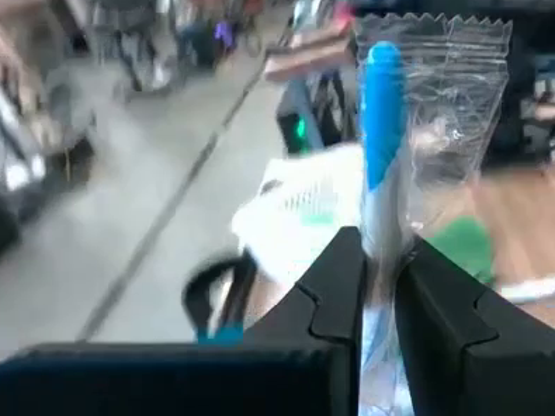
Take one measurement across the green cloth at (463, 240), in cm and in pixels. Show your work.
Physical size ≈ 6.9 cm
Edge pixels: (447, 226), (492, 264)
Size in pixels = √((492 - 447)² + (264 - 226)²) = 59 px
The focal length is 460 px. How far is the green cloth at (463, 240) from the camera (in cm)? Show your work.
Depth = focal length · physical size / size in pixels = 460 · 6.9 / 59 = 53.8 cm
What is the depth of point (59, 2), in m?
5.109
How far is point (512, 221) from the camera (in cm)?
53.9
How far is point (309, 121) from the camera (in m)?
1.793
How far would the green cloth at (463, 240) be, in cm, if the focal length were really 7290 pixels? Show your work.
Depth = focal length · physical size / size in pixels = 7290 · 6.9 / 59 = 852.6 cm
